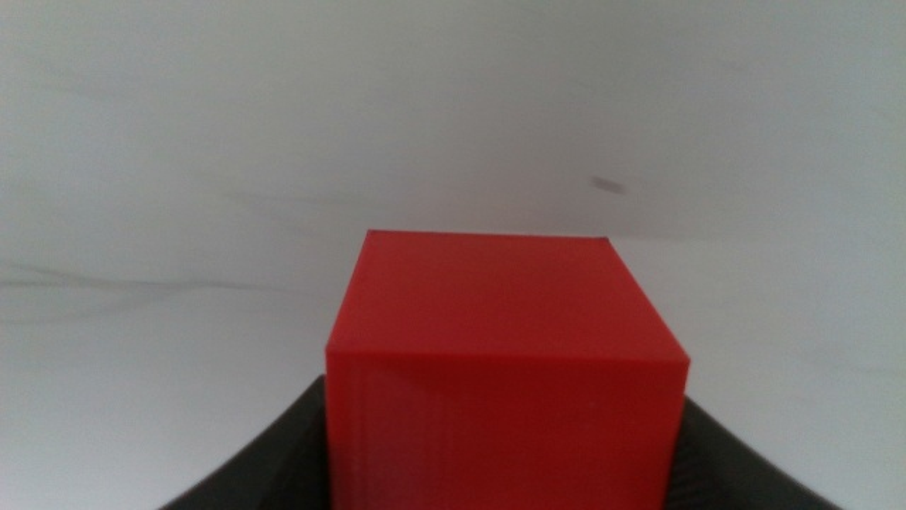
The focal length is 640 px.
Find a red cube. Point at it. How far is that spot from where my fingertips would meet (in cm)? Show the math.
Where the fingertips would meet: at (489, 425), depth ≈ 11.9 cm
Red cube: at (507, 360), depth ≈ 9.4 cm
Forward = object depth − fingertip depth = 9.4 − 11.9 = -2.5 cm
Right of the fingertips ≈ 0.1 cm
Down from the fingertips ≈ -1.6 cm
Straight-line distance = √(forward² + right² + down²) = √((-2.5)² + 0.1² + (-1.6)²) = 3.0 cm
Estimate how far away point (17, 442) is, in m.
0.200
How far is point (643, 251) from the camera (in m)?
0.180
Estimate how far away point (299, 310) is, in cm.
18.5
